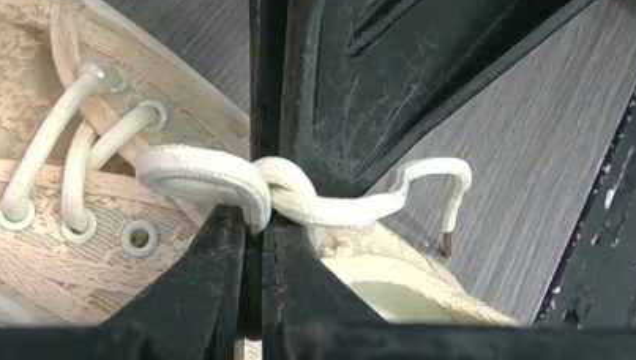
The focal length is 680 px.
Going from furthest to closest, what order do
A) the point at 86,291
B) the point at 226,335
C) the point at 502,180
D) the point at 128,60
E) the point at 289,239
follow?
1. the point at 502,180
2. the point at 128,60
3. the point at 86,291
4. the point at 289,239
5. the point at 226,335

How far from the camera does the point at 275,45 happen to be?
14.8 centimetres

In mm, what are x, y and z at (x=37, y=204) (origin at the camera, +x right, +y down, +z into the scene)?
(-68, 6, 161)

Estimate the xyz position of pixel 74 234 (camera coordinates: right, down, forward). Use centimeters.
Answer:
(-5.9, 1.3, 16.2)

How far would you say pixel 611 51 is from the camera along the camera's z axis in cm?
35.4

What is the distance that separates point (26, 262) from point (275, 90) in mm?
72

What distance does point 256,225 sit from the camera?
128 millimetres

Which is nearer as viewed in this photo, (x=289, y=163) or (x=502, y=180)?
(x=289, y=163)

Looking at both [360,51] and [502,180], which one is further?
[502,180]

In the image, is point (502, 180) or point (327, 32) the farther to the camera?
point (502, 180)

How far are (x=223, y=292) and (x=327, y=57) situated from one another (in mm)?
54

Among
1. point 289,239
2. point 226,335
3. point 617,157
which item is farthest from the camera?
point 617,157

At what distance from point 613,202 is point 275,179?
0.24 metres

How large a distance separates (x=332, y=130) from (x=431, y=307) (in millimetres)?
77

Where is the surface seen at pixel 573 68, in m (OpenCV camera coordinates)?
(0.123, -0.054, 0.339)

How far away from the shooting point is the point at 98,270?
0.16 meters

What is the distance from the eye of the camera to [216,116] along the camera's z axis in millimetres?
189

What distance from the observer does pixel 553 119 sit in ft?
1.06

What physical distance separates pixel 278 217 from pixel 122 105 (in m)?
0.07

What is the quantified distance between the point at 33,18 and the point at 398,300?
0.405 feet

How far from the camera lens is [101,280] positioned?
6.35 inches

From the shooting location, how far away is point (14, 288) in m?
0.16

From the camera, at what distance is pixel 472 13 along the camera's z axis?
13.9 cm
